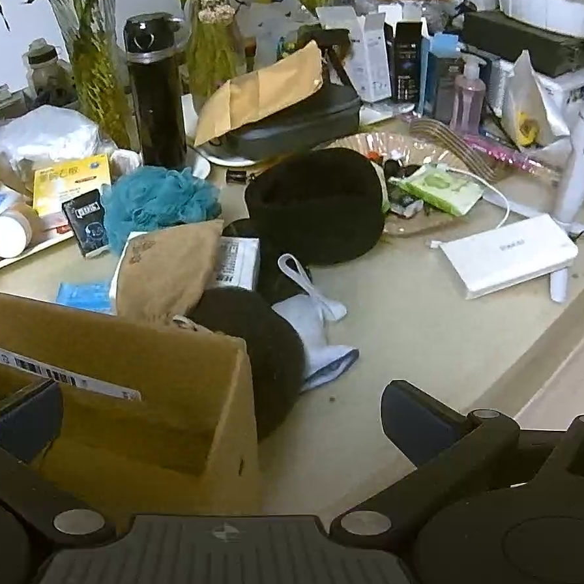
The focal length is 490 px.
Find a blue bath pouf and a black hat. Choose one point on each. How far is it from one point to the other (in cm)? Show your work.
Blue bath pouf: at (160, 198), depth ≈ 50.3 cm
Black hat: at (319, 204), depth ≈ 46.4 cm
Gap across the image ≈ 15.9 cm
Depth gap = 50.3 − 46.4 = 3.9 cm
Total distance = √(gap across the image² + depth gap²) = √(15.9² + 3.9²) = 16.4 cm
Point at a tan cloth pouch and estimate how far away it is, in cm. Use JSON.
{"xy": [169, 270], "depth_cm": 41.6}
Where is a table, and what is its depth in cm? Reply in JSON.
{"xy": [414, 335], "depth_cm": 44.2}
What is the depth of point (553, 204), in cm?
49.5
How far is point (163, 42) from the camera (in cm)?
54.0
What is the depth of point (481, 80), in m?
0.70
